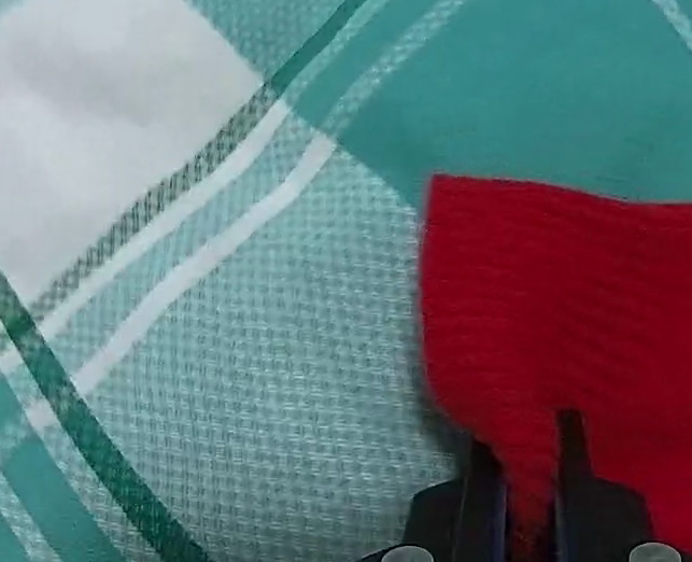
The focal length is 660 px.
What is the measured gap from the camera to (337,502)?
0.351 feet

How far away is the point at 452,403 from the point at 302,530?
0.03 m

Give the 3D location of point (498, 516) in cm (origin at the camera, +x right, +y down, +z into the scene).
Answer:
(1.9, 3.2, 8.4)

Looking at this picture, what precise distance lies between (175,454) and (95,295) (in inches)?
1.55

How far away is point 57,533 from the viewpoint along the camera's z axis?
0.11m

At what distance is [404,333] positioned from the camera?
115 mm

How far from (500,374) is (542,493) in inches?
0.81

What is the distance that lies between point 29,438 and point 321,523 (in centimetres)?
6.1

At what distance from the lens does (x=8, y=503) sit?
113 mm

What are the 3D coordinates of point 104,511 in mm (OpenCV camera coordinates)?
(-46, 41, 111)

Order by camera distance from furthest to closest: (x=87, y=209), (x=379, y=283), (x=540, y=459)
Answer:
(x=87, y=209) > (x=379, y=283) > (x=540, y=459)

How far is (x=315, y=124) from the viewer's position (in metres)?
0.13

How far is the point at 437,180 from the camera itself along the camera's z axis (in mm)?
120

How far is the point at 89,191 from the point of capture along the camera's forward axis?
141 mm

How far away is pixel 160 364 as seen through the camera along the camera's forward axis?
123 millimetres

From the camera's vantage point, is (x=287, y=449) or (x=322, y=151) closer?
(x=287, y=449)

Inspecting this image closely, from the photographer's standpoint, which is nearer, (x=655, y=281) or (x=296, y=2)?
(x=655, y=281)

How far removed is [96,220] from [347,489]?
0.257 ft

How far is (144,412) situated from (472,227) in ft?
0.23

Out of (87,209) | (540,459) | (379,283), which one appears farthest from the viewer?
(87,209)

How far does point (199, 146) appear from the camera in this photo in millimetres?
139

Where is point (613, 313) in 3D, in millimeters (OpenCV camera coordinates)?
(43, 6, 102)
